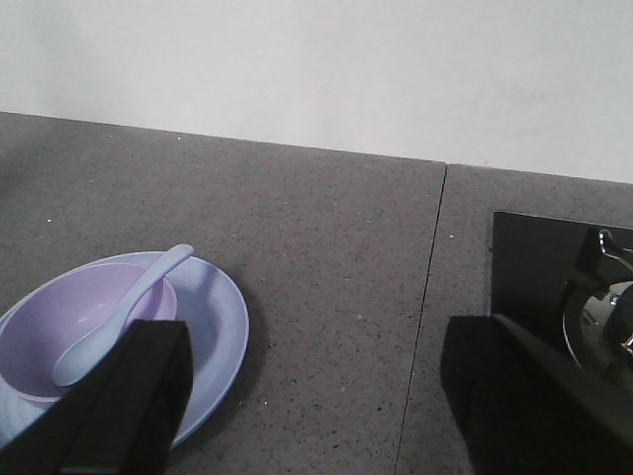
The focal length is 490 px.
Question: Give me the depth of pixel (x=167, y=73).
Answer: I'd say 28.0 in.

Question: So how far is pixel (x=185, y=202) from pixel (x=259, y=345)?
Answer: About 9.9 in apart.

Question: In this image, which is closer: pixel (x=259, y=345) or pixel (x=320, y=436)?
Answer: Pixel (x=320, y=436), I think.

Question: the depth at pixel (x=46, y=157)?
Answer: Depth: 28.3 in.

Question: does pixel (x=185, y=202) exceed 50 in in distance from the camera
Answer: No

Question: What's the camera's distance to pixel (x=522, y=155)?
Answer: That's 24.8 in.

